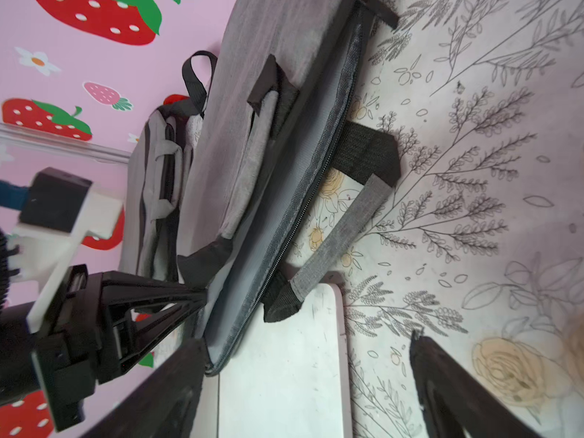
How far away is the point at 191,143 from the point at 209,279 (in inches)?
18.58

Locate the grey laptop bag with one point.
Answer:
(249, 113)

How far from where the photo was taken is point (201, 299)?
23.3cm

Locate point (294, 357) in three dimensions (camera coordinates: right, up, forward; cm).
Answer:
(0.3, -10.8, 20.9)

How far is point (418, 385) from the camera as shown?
0.088 meters

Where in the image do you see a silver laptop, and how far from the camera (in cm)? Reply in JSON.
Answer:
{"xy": [283, 364], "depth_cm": 22.0}

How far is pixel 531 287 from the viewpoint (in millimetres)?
102

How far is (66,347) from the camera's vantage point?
0.159m

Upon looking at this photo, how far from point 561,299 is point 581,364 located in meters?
0.023

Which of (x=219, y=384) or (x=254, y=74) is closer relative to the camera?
(x=254, y=74)

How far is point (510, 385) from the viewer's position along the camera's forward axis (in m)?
0.106

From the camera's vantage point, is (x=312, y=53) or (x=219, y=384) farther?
(x=219, y=384)

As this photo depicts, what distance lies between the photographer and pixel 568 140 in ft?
0.315

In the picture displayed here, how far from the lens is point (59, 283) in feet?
0.523

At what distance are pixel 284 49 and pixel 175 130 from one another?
51.4cm

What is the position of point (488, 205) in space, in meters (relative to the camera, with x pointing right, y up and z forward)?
(0.099, 0.006, 0.117)

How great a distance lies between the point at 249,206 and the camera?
0.668ft

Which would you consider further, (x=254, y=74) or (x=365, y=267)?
(x=254, y=74)

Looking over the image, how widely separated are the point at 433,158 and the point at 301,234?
5.07 inches
